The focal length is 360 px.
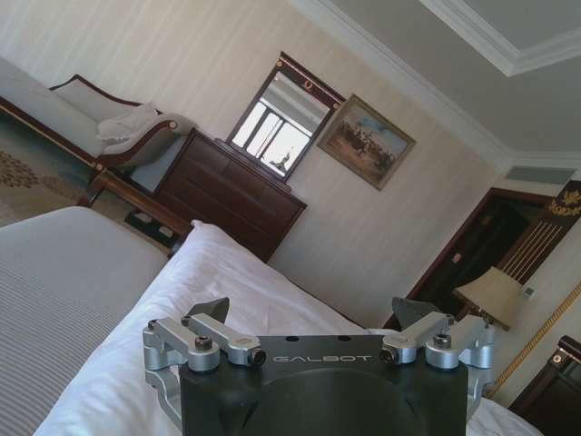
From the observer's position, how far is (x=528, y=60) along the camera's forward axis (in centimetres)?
238.2

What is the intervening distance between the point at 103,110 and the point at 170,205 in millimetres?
1072

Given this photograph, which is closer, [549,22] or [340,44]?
[549,22]

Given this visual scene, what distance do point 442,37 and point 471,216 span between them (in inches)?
72.47

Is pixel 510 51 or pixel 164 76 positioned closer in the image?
pixel 510 51

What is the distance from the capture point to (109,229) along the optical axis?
1426 millimetres

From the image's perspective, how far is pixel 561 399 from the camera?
196.0 cm

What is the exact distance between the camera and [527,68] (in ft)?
7.801

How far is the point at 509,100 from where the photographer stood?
111.85 inches

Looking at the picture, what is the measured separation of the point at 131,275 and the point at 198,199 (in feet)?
6.190

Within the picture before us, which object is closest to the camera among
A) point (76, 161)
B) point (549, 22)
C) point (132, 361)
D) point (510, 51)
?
point (132, 361)

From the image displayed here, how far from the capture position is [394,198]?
3.685m

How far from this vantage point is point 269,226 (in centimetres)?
315.6

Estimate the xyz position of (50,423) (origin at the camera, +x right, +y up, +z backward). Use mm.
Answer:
(-355, -294, -520)

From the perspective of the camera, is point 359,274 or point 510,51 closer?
point 510,51

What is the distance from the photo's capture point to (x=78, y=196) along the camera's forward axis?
101.10 inches

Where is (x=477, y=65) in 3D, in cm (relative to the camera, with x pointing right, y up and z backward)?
(139.9, 119.0, -269.0)

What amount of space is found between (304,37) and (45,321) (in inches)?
127.78

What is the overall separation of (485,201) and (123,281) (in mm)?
3565

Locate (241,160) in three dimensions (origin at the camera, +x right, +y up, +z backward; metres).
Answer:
(-0.426, 0.528, -3.025)

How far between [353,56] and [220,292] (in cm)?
300.9

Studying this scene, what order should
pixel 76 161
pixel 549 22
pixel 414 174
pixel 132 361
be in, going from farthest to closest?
pixel 414 174 > pixel 76 161 > pixel 549 22 > pixel 132 361

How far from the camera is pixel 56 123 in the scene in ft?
8.579
